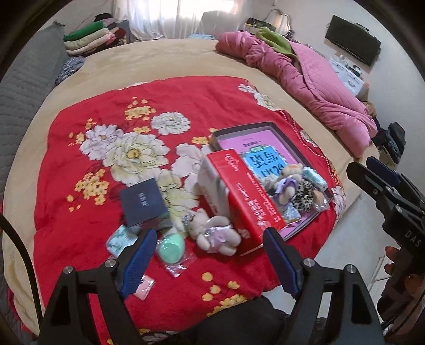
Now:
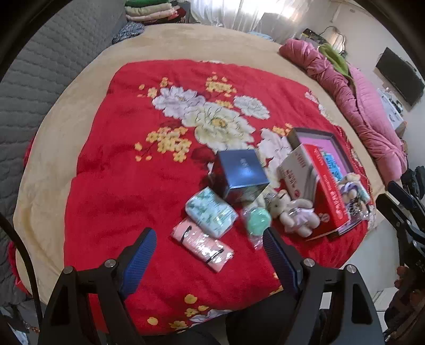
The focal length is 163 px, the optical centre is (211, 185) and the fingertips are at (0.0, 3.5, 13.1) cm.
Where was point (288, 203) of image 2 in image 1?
[203, 223]
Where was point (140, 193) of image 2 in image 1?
[75, 240]
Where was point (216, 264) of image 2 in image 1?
[139, 294]
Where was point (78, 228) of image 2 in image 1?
[45, 275]
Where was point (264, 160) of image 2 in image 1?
[178, 181]
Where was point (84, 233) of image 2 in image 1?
[48, 277]
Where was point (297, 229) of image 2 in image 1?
[218, 249]
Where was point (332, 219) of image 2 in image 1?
[253, 234]
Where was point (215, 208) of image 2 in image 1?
[128, 244]
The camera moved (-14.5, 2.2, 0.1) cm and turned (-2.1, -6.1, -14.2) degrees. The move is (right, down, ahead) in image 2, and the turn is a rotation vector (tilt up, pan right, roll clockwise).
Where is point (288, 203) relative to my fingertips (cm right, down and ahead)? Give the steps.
Same point in image 1: (203, 223)
Lens distortion: too large to triangulate
Estimated depth ≈ 28.5 cm
Right of the camera ≈ 14.7 cm
Down from the camera ≈ 3.4 cm
From the fingertips = (right, down, depth) - fingertips = (14.7, 3.4, 28.5) - (0.0, 3.5, 13.1) = (14.7, -0.1, 15.4) cm
Between the fingers? no
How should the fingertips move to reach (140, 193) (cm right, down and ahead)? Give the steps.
Same point in image 1: (75, 240)
Lens distortion: too large to triangulate
Estimated depth ≈ 26.6 cm
Right of the camera ≈ -12.3 cm
Down from the camera ≈ 1.3 cm
From the fingertips = (right, down, depth) - fingertips = (-12.3, 1.3, 26.6) - (0.0, 3.5, 13.1) = (-12.3, -2.2, 13.5) cm
Between the fingers? no
